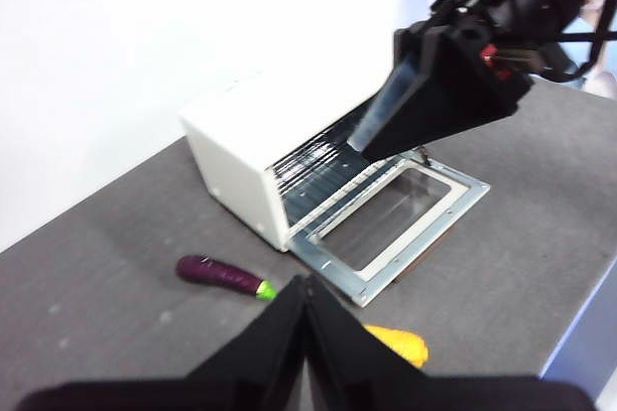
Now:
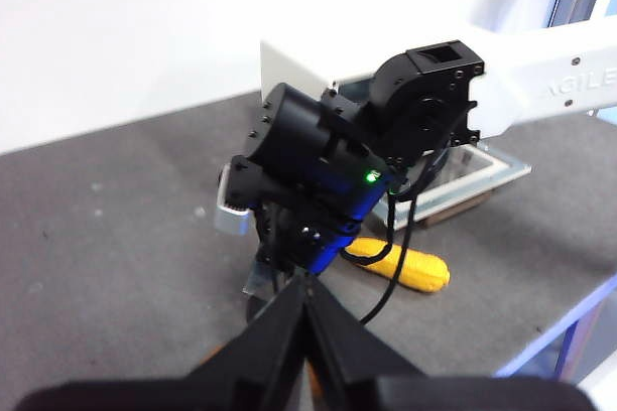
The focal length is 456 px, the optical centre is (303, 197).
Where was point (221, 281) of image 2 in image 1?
hidden
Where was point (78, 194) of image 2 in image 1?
[36, 325]
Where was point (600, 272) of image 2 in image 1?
[574, 297]
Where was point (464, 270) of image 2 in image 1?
[441, 328]
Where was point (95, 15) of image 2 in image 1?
out of view
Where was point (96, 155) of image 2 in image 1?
[44, 265]
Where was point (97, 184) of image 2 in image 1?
[53, 306]
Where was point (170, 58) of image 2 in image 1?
[93, 133]
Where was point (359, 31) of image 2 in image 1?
[284, 80]
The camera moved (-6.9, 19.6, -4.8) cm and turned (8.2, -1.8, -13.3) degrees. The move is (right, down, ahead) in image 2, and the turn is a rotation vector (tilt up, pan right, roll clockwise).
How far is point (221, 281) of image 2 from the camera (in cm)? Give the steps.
Same point in image 1: hidden, so can't triangulate
Depth: about 58.2 cm
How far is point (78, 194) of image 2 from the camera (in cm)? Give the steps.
Same point in image 1: (36, 325)
Lens distortion: small
Corrected for the turn = (36, 325) rotated by (-8.2, 1.8, 13.3) degrees = (14, 329)
Shift in y = 329 - 194 = 135 px
Pixels from centre = 329 - 197 = 132 px
Depth = (focal length * move down - pixels from centre * move ahead) / shift = (456 * 19.6 - 132 * (-4.8)) / 135 = (8937.6 - (-633.6)) / 135 = 9571.2 / 135 = 70.9 cm
